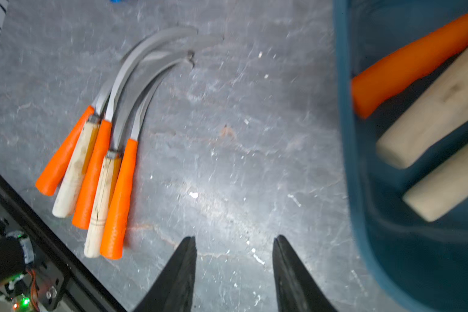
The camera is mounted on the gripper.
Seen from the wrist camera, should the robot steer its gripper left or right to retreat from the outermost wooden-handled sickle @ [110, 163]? Right.
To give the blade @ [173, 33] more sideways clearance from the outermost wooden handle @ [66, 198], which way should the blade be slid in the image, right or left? Right.
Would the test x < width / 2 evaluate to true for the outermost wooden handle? Yes.
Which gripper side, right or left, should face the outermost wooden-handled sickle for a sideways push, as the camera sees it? Left.
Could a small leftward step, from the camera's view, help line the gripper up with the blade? Yes.
